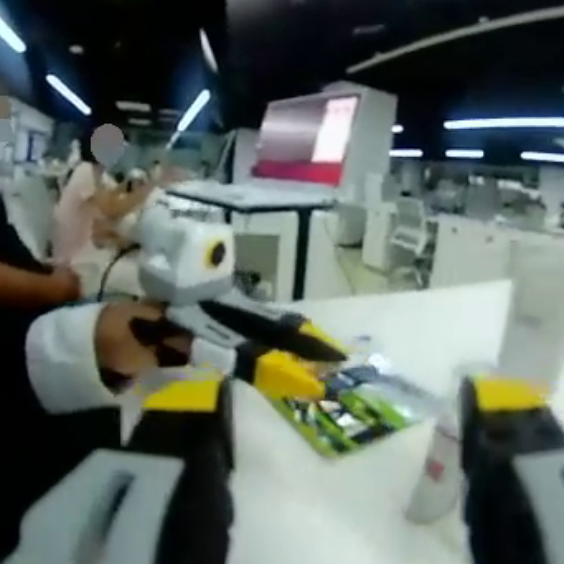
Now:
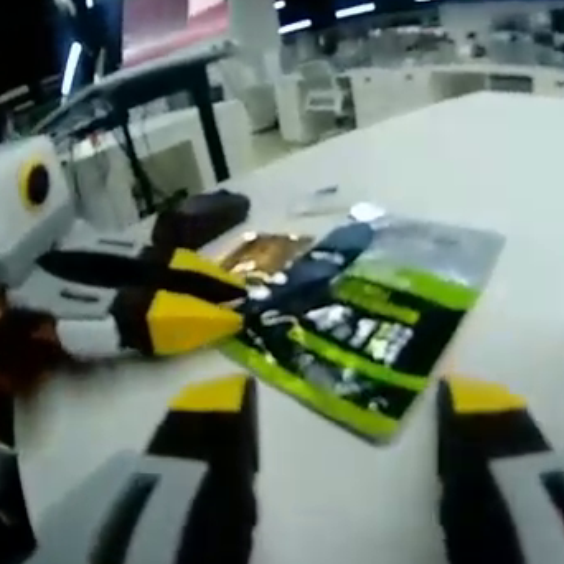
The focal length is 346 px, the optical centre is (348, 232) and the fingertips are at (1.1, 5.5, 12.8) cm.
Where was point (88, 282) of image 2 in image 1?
[228, 326]
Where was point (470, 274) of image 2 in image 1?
[414, 414]
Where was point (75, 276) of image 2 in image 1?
[220, 319]
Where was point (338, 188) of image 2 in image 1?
[371, 339]
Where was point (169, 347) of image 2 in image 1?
[262, 385]
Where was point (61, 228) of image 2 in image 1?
[224, 288]
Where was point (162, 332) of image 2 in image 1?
[262, 373]
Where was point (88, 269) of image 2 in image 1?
[232, 318]
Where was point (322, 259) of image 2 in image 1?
[341, 379]
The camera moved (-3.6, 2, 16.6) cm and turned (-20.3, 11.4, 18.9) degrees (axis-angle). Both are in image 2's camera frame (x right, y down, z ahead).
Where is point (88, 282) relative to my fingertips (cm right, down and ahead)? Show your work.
Match in image 1: (228, 326)
Lens distortion: too large to triangulate
Estimated depth ≈ 16.9 cm
Right of the camera ≈ -16.2 cm
Down from the camera ≈ 3.2 cm
From the fingertips = (right, down, depth) − fingertips = (-16.2, 3.2, 16.9) − (1.1, 5.5, 12.8) = (-17.3, -2.3, 4.1) cm
Between the fingers? no
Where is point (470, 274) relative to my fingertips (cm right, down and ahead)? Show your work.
Match in image 1: (414, 414)
Lens distortion: too large to triangulate
Estimated depth ≈ 19.8 cm
Right of the camera ≈ 7.3 cm
Down from the camera ≈ 2.6 cm
From the fingertips = (right, down, depth) − fingertips = (7.3, 2.6, 19.8) − (1.1, 5.5, 12.8) = (6.2, -2.9, 7.0) cm
Between the fingers? no
